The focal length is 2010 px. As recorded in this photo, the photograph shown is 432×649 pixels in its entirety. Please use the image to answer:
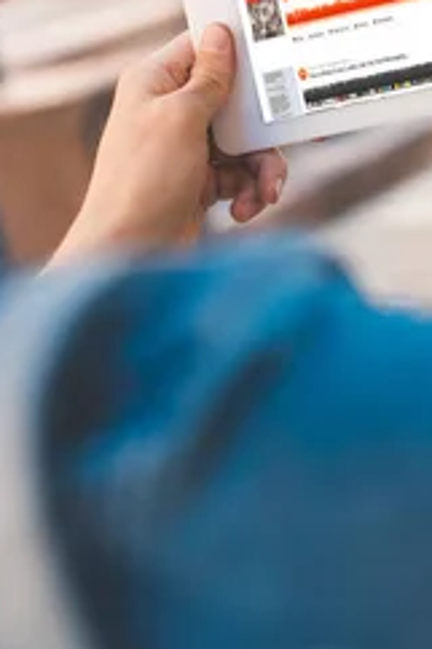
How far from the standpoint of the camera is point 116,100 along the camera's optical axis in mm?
1114

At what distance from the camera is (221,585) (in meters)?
0.46

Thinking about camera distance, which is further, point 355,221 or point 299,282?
point 355,221

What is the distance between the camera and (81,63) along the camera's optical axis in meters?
4.80

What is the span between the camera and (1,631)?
442mm

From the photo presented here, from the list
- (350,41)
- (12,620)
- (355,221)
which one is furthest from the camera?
(355,221)

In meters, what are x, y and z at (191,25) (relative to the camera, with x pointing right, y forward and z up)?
(-0.01, 1.19, 0.18)

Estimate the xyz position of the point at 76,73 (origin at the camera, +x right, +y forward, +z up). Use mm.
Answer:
(-310, 4482, 558)

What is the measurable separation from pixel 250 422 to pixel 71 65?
4369 mm

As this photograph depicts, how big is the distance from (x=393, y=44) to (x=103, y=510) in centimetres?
77

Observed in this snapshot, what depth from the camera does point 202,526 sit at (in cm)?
46

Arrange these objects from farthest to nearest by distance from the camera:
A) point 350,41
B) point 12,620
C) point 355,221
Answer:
1. point 355,221
2. point 350,41
3. point 12,620

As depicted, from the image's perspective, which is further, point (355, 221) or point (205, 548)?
point (355, 221)

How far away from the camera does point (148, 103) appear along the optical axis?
111 centimetres

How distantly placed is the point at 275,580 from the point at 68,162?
11.7 ft

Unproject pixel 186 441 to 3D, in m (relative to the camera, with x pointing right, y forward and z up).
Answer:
(-0.01, 0.46, -0.03)

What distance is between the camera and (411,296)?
13.5 ft

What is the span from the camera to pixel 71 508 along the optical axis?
1.47ft

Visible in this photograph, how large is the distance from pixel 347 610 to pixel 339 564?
0.04 ft

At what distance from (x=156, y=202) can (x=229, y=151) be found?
123mm

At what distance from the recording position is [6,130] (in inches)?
160

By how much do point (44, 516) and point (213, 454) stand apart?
0.14ft

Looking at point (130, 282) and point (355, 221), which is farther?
point (355, 221)
